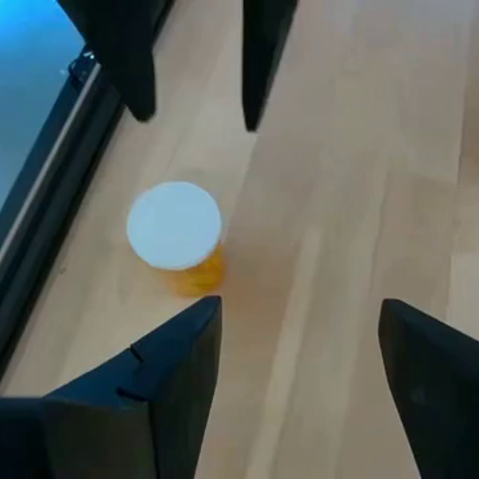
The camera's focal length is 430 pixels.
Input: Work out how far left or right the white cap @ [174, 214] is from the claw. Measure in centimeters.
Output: Something like 5.3 centimeters to the left.
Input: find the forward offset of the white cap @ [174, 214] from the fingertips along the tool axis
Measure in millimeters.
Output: Approx. 102 millimeters.
